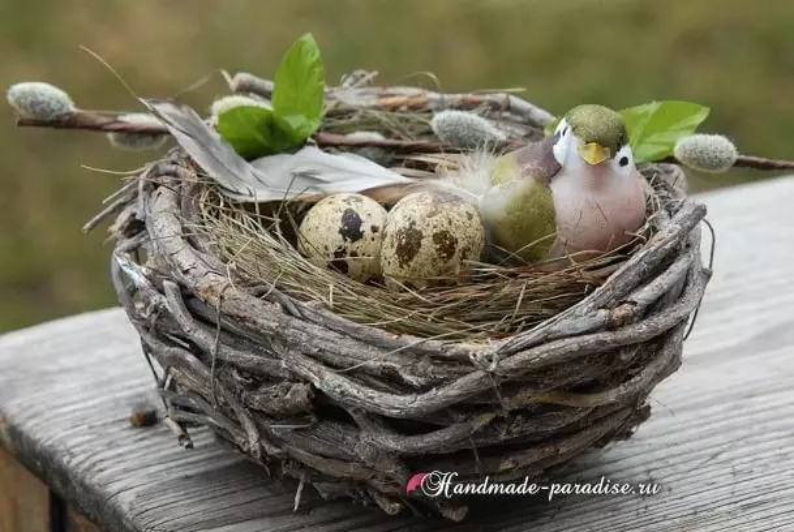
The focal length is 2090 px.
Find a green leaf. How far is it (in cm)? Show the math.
Position in the image: (300, 89)
Edge pixels: (296, 142), (305, 34)
Size in pixels = sqrt((305 - 296)^2 + (142 - 34)^2) = 108 px
Actual size: about 3.4 cm
Distance = focal length * actual size / size in pixels = 2090 * 3.4 / 108 = 65.8 cm
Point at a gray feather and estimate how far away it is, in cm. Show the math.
Position in the image: (270, 167)
Edge pixels: (145, 104), (408, 183)
Size in pixels = sqrt((408 - 145)^2 + (183 - 104)^2) = 275 px
Actual size: about 8.5 cm
Distance = focal length * actual size / size in pixels = 2090 * 8.5 / 275 = 64.6 cm
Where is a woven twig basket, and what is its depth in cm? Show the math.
Position in the image: (394, 380)
Edge pixels: (144, 343), (676, 369)
Size in pixels = sqrt((676 - 144)^2 + (369 - 343)^2) = 533 px
Actual size: about 14.4 cm
Distance = focal length * actual size / size in pixels = 2090 * 14.4 / 533 = 56.5 cm
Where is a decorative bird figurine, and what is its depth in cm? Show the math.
Position in the image: (559, 191)
Edge pixels: (481, 214), (635, 167)
Size in pixels = sqrt((635 - 481)^2 + (214 - 167)^2) = 161 px
Actual size: about 4.7 cm
Distance = focal length * actual size / size in pixels = 2090 * 4.7 / 161 = 61.0 cm
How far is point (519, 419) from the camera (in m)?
0.557
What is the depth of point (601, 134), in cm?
59.7
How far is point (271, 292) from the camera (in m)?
0.573
